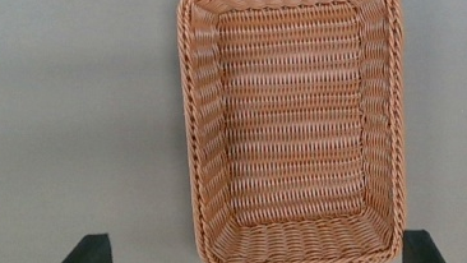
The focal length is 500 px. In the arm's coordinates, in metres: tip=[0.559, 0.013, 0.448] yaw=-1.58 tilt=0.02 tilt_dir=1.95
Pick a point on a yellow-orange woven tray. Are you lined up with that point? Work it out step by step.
Yellow-orange woven tray: at (291, 59)
Spot straight below the gripper: (283, 65)
Offset right in the image ≈ 0.010 m
Offset up in the image ≈ 0.008 m
Image right, in the arm's axes = (cos(yaw), sin(yaw)) = (cos(-1.58), sin(-1.58)) = (-0.009, -1.000)
Image up, in the arm's axes = (-sin(yaw), cos(yaw)) = (1.000, -0.009)
Move = offset right * image right + offset up * image up = 0.010 * (-0.009, -1.000) + 0.008 * (1.000, -0.009) = (0.008, -0.010) m
New position = tip + move = (0.559, 0.013) + (0.008, -0.010) = (0.567, 0.003) m
Distance to move = sqrt(0.008^2 + (-0.010)^2) = 0.013 m
Lined up (within 0.02 m)? 0.013 < 0.02, so yes
